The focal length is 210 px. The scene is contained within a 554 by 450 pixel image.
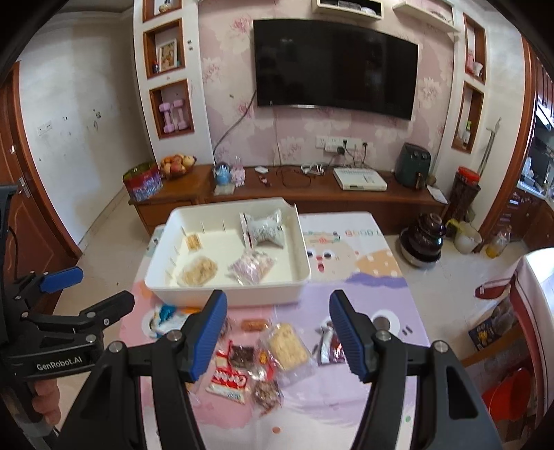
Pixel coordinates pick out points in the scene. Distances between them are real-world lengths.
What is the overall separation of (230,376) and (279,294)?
16.9 cm

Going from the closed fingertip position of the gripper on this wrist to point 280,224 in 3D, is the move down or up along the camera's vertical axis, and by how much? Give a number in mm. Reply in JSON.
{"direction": "up", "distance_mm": 69}

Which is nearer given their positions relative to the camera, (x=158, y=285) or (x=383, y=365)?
(x=383, y=365)

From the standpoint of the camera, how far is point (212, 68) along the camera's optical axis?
974 mm

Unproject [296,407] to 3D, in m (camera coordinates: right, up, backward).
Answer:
(0.030, -0.270, -0.257)

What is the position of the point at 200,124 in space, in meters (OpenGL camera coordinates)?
(-0.498, 0.736, -1.162)

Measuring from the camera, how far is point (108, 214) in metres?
1.811

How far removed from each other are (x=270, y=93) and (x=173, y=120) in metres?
0.688

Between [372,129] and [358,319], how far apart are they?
156.5 centimetres

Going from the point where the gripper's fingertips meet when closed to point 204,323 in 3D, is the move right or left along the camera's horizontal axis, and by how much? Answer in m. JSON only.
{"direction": "left", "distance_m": 0.035}

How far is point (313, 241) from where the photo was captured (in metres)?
0.522

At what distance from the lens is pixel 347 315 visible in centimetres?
9.4

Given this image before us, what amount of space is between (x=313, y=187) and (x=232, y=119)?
71.3cm

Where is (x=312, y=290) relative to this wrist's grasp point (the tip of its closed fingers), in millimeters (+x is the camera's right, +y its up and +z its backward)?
(70, -71, -292)

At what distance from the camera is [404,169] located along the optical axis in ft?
4.101

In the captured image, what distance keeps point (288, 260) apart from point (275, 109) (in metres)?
1.149

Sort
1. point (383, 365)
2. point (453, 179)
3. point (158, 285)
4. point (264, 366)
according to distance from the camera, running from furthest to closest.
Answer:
point (453, 179), point (158, 285), point (264, 366), point (383, 365)

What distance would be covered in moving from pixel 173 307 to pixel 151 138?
1.342 m

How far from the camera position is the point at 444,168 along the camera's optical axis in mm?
1281

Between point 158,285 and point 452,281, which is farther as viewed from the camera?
point 452,281

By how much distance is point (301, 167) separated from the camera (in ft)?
4.777

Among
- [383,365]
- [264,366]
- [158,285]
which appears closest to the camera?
[383,365]

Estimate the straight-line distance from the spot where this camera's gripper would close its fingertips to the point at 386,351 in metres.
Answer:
0.075

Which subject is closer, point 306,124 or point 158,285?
point 158,285

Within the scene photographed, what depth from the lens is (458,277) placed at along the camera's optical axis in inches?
44.84

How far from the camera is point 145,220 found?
46.48 inches

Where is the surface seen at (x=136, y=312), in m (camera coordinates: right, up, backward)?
(-0.317, -0.168, -0.379)
